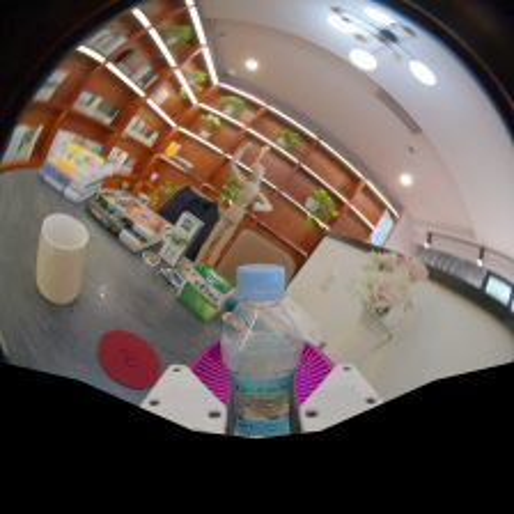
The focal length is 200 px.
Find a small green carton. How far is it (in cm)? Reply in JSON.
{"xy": [205, 290], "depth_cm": 36.8}
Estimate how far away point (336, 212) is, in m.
2.27
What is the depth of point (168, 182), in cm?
230.3
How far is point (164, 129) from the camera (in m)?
2.07
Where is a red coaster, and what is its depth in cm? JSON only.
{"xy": [125, 356], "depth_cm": 18.0}
